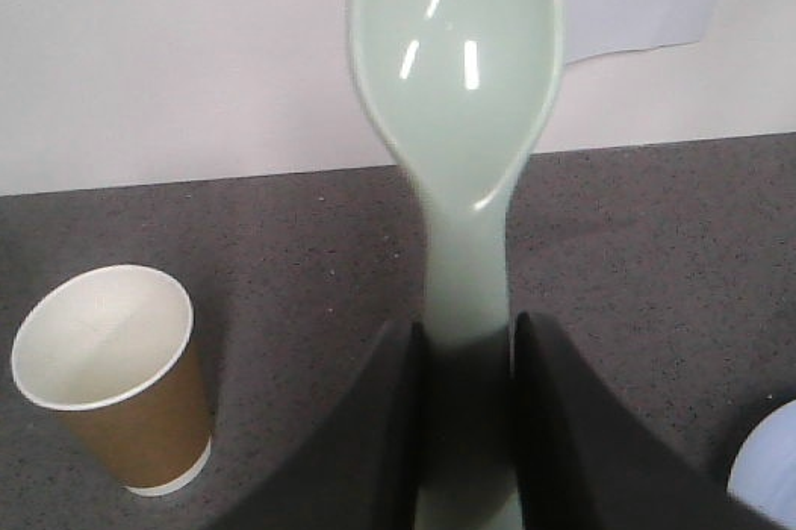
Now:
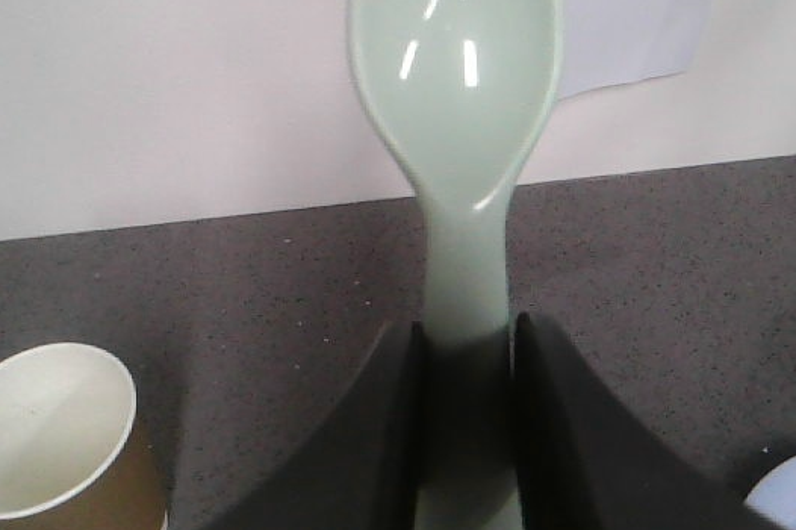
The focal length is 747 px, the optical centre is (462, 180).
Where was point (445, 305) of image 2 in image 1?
moved
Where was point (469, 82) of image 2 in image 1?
moved
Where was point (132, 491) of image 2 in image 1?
[184, 401]
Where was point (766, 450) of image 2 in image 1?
[771, 397]
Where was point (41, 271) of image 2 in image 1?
[92, 220]
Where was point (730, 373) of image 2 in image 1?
[738, 327]
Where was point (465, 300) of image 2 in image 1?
moved
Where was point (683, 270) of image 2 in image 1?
[696, 233]
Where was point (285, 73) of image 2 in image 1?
[323, 37]
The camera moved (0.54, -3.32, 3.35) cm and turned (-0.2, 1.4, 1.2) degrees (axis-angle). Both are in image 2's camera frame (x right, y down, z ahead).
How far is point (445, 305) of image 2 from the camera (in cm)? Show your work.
In image 1: it moved, so can't triangulate
Estimated depth ≈ 11.2 cm
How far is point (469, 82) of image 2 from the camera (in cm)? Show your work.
In image 1: it moved, so can't triangulate
Estimated depth ≈ 12.3 cm
